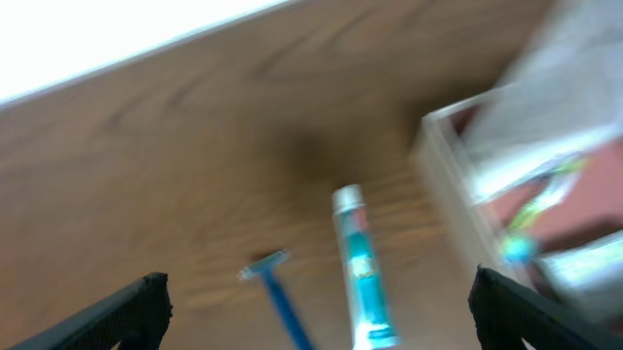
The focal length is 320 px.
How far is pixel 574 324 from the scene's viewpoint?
0.061 meters

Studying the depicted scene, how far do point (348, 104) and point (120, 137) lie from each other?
0.282 m

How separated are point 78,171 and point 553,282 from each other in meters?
0.511

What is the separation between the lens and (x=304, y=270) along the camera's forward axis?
305mm

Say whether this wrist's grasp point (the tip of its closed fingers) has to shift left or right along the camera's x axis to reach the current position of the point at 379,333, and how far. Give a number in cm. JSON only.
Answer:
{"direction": "right", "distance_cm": 5.7}

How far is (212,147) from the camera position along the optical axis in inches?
14.39

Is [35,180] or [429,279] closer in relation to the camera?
[429,279]

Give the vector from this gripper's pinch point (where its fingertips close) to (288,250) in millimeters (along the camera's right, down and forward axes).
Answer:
(-24, 40, 219)

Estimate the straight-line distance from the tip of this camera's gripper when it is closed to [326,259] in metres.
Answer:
0.217

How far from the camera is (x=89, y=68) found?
0.426 m

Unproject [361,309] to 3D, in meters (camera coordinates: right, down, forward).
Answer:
(0.042, 0.117, 0.275)

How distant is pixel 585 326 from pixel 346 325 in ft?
0.813

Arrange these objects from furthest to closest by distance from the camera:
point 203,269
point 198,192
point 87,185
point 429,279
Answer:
point 87,185 > point 198,192 > point 203,269 > point 429,279

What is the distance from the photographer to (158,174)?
1.193 ft

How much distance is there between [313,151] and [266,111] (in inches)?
3.10

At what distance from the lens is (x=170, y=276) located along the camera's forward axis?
321 millimetres

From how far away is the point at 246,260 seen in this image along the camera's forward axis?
1.038ft

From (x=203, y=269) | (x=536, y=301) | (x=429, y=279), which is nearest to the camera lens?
(x=536, y=301)

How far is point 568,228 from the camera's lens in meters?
0.285

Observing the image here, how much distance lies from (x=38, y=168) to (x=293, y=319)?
14.49 inches

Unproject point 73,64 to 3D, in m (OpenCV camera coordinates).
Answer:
(-0.318, -0.147, 0.414)

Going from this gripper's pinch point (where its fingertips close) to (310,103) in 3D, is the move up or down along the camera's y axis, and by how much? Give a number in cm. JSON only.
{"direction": "up", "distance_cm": 11.7}

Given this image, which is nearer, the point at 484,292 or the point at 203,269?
the point at 484,292

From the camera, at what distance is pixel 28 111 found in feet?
1.389

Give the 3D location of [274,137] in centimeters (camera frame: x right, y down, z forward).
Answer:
(-4.4, -4.3, 35.9)

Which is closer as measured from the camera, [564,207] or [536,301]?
[536,301]

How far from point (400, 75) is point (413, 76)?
0.014m
